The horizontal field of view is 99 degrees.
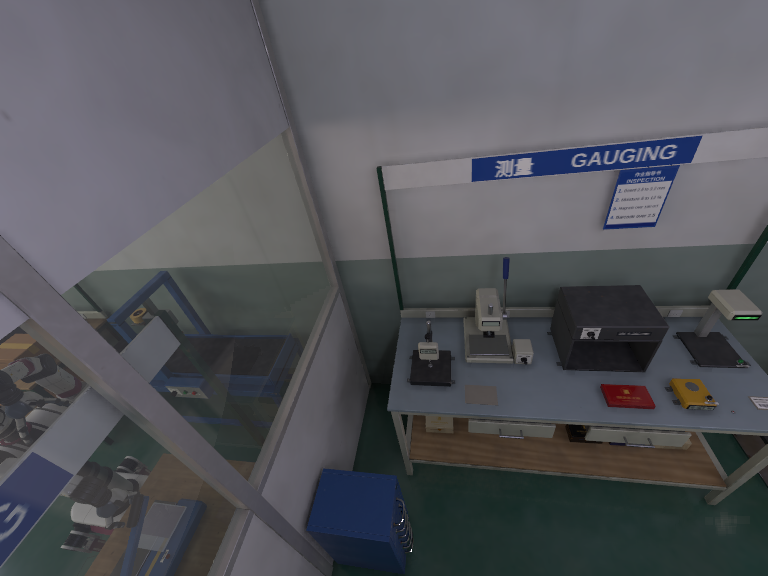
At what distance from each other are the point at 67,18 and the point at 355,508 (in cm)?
192.1

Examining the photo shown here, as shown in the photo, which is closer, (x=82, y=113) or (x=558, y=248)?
(x=82, y=113)

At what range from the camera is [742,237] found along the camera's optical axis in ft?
5.27

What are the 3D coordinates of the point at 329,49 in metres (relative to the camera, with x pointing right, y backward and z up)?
(-0.226, -1.369, 0.989)

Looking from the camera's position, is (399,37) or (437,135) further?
(437,135)

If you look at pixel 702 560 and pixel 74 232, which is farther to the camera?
pixel 702 560

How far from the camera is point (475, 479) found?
217.3 centimetres

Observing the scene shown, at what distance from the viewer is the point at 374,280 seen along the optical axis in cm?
213.1

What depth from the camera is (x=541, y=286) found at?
196.7 cm

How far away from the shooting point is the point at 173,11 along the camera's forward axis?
90.7 cm

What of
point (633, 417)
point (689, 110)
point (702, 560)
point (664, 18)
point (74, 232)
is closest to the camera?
point (74, 232)

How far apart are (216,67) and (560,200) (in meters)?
1.54

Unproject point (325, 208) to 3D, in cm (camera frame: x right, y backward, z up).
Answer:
(-32.8, -184.8, 44.5)

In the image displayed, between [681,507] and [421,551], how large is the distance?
151.9cm

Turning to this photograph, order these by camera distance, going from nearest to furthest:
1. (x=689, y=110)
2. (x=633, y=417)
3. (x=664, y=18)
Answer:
(x=664, y=18) < (x=689, y=110) < (x=633, y=417)

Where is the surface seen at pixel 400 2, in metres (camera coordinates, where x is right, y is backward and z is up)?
(0.062, -1.241, 1.074)

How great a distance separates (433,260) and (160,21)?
59.28 inches

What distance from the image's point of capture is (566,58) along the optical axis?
4.177 ft

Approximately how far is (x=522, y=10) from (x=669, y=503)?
2.65m

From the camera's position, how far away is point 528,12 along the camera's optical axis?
1206 mm

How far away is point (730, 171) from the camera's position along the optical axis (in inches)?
56.48

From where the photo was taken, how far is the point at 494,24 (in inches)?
48.86

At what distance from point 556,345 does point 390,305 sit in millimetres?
1026
